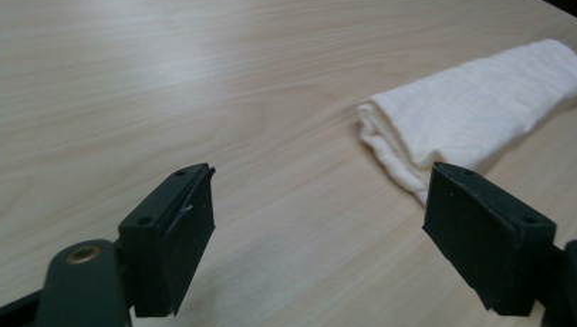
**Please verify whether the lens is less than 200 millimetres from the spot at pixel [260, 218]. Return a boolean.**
true

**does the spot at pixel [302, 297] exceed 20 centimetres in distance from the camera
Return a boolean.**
false

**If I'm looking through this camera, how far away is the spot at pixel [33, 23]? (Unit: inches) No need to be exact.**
8 inches from the camera.

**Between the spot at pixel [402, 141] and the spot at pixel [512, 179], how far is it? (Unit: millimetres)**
It comes to 85 millimetres.

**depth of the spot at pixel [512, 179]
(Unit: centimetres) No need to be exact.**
Roughly 21 centimetres.

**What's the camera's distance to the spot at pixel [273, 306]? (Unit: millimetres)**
Depth: 131 millimetres.

